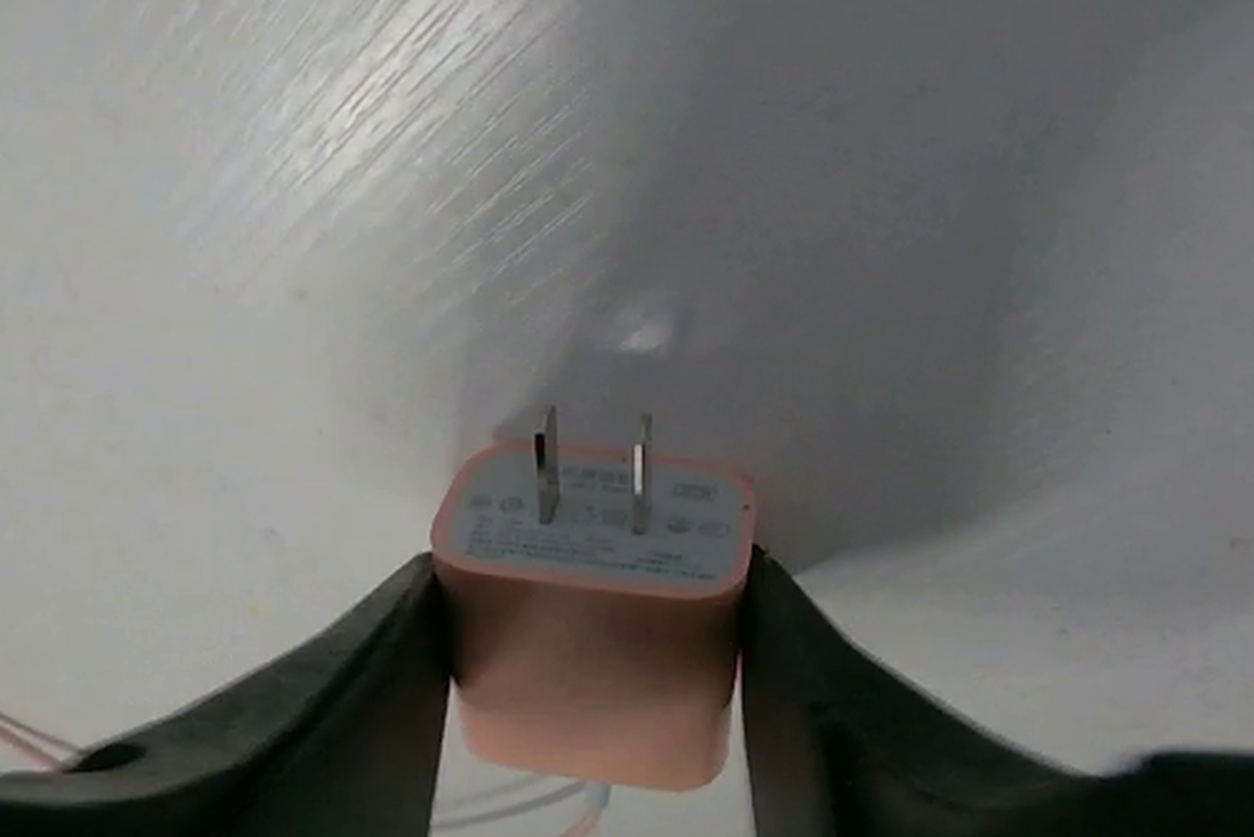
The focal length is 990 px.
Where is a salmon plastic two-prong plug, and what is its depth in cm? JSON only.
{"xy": [593, 565], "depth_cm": 12.3}
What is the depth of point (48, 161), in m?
0.13
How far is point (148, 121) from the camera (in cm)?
12.1
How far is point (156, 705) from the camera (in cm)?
20.2
